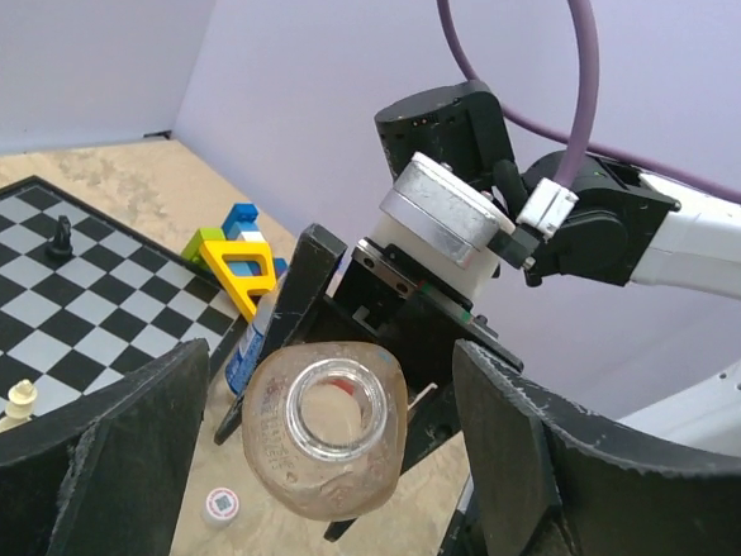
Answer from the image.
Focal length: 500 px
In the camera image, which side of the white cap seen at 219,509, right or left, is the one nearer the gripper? Right
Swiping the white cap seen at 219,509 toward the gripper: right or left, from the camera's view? Right
